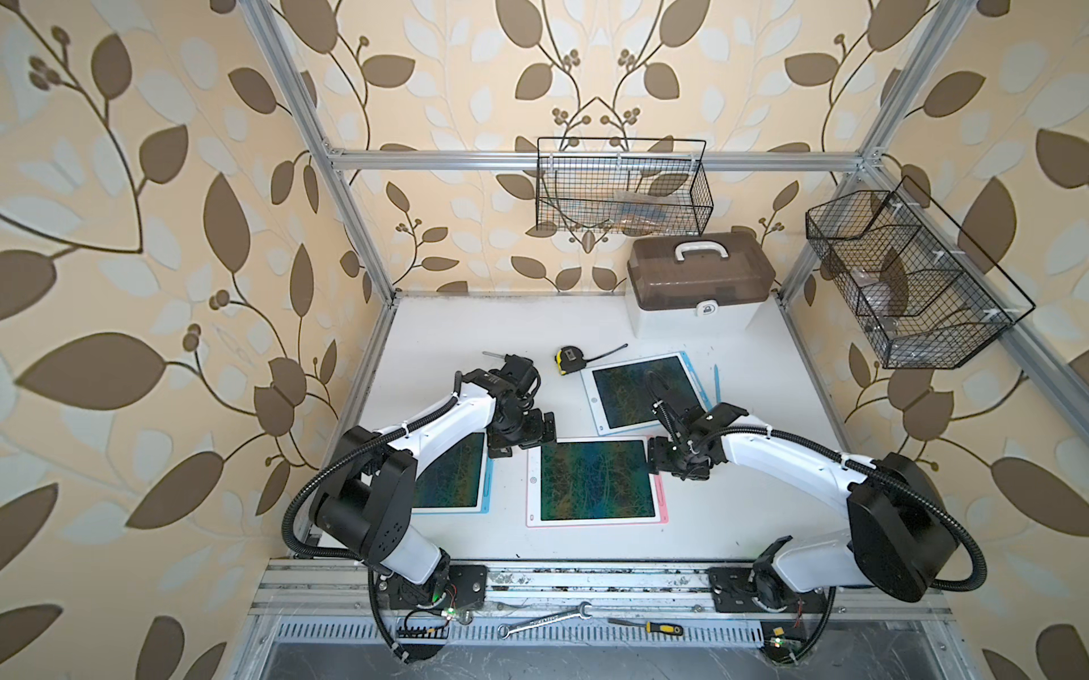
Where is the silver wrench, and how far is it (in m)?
(504, 630), 0.722 m
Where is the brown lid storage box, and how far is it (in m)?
(679, 291), 1.088 m
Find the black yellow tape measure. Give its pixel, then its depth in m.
(568, 360), 1.047 m
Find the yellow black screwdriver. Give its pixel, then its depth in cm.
(660, 628), 71.3 cm
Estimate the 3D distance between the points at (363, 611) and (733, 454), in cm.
68.9
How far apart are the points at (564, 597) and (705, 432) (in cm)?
41.1
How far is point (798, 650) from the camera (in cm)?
70.4
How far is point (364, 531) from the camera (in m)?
0.446
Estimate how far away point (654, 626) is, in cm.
71.4
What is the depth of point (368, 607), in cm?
73.7
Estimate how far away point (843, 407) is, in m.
1.031
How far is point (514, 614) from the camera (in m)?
0.735
